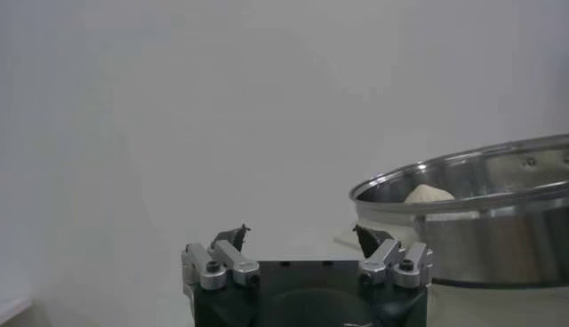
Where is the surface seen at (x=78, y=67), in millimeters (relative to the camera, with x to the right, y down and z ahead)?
(-404, -198, 569)

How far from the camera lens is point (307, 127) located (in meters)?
0.648

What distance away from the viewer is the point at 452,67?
716mm

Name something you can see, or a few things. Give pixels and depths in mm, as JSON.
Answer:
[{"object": "steamer", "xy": [499, 222], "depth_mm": 215}]

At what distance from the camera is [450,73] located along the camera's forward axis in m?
0.715

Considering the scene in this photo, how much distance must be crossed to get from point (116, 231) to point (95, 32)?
0.397 m

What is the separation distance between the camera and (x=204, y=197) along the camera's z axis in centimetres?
61.6

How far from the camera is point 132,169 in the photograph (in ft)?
1.944

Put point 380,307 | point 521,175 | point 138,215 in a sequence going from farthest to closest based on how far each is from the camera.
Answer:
point 138,215
point 521,175
point 380,307

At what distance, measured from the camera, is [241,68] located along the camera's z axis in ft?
2.034

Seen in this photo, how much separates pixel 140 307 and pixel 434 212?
61.3cm

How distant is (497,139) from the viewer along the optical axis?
2.436 feet

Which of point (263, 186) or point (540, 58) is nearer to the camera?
point (263, 186)

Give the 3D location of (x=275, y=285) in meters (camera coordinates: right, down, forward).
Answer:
(-0.005, 0.062, 0.155)

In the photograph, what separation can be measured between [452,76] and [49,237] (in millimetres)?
963

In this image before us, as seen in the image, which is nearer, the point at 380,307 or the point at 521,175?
the point at 380,307

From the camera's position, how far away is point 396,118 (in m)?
0.687

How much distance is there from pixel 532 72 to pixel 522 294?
0.807 metres
